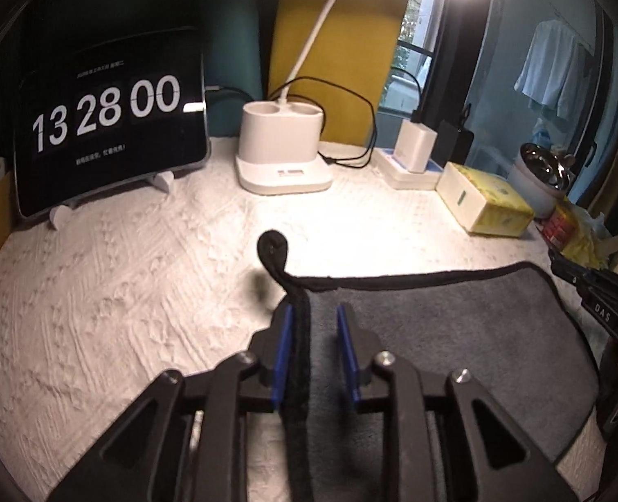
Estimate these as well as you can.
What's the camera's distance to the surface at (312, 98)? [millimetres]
258 mm
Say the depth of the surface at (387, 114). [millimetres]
1804 mm
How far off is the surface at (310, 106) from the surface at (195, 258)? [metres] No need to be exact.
0.21 m
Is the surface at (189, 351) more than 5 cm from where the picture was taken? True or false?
true
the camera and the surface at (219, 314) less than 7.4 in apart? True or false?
true
